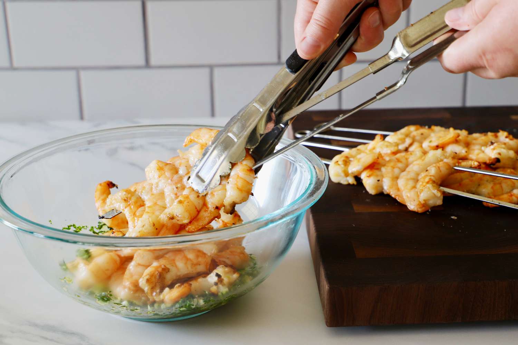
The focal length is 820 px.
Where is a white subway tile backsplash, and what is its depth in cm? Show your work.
Location: (146, 94)
Edge pixels: (83, 95), (209, 92)
Apparent size = √((209 − 83)² + (95 − 92)²) = 126 px
Actual size ≈ 16.7 cm
Distance from the camera = focal length × actual size ÷ apparent size = 820 × 16.7 ÷ 126 = 108.7 cm
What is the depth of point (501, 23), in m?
0.540
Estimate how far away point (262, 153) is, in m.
0.554
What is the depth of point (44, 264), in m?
0.498
